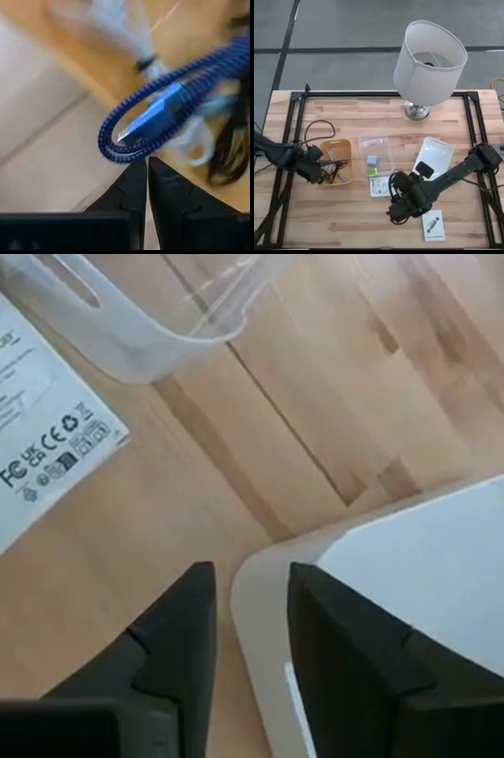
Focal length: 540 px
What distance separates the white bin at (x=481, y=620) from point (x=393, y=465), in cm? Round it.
roughly 9cm
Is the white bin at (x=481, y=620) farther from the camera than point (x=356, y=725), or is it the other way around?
The white bin at (x=481, y=620), I'd say.
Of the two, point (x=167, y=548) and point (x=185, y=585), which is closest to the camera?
Point (x=185, y=585) is in front.
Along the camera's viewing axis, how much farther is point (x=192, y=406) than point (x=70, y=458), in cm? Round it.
I'd say 4cm.
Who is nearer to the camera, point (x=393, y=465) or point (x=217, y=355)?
point (x=217, y=355)
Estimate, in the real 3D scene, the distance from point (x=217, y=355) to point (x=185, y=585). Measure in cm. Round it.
About 19cm.
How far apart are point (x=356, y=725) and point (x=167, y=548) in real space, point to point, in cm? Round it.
The distance is about 18cm.
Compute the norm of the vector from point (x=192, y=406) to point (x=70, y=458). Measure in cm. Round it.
Looks like 7cm.
